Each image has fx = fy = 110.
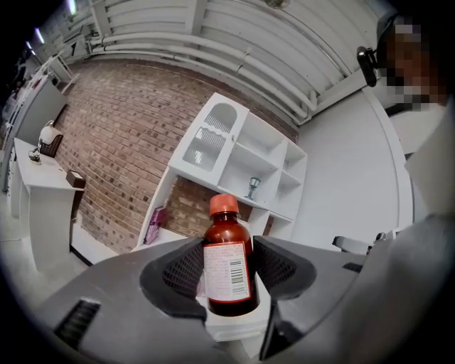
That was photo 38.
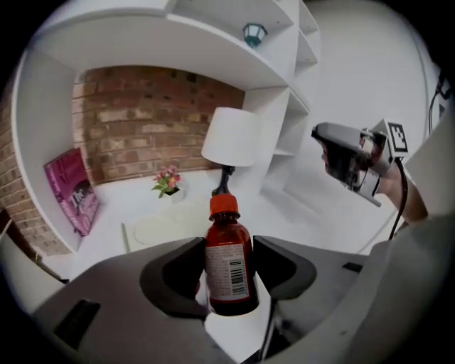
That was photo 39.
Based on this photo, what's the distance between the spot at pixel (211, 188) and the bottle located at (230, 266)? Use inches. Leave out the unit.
18.7
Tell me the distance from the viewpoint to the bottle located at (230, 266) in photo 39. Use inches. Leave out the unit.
2.7
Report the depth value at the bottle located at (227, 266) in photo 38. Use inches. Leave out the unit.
3.4
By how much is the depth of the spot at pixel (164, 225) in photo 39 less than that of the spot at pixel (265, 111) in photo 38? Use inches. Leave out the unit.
37.2
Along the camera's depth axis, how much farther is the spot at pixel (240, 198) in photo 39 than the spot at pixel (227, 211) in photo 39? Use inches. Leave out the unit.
16.1
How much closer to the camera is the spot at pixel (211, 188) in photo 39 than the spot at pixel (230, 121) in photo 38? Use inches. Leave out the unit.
6.1
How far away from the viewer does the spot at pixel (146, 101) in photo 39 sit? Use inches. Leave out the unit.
11.6
